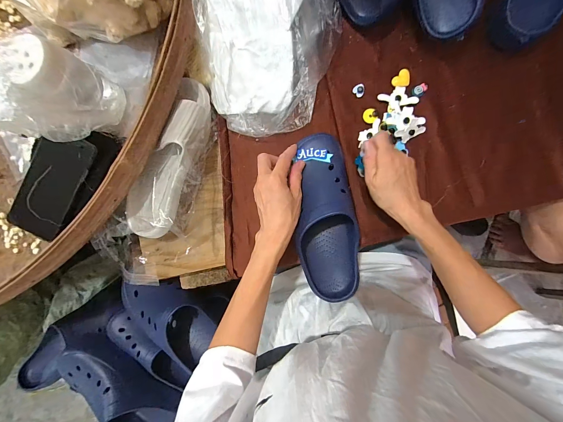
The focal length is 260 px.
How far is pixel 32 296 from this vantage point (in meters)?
0.902

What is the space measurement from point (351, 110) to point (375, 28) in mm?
147

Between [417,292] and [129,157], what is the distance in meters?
0.562

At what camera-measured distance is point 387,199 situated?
1.215 feet

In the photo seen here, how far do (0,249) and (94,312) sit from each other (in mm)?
283

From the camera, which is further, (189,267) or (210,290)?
(210,290)

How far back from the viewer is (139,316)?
0.502 m

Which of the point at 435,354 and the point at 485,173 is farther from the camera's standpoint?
the point at 485,173

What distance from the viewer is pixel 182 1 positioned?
37.4cm

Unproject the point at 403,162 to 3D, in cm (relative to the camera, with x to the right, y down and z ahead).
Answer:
(17.0, -6.8, 36.9)

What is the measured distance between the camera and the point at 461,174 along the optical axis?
1.469ft

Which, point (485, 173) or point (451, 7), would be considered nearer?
point (451, 7)

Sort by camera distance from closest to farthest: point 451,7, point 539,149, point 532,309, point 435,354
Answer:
point 435,354
point 451,7
point 539,149
point 532,309

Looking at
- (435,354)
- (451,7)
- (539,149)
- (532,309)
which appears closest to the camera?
(435,354)

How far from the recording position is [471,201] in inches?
17.49

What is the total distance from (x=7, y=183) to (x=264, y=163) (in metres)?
0.451

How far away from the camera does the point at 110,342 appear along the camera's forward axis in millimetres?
550

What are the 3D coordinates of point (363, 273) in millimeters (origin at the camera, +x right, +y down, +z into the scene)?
(171, 131, 550)

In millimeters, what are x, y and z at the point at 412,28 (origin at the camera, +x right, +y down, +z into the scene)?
(226, -315, 454)

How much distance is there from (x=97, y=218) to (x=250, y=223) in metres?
0.228

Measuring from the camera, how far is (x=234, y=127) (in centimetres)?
45.7

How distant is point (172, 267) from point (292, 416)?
320mm

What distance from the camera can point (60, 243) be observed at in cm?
35.9
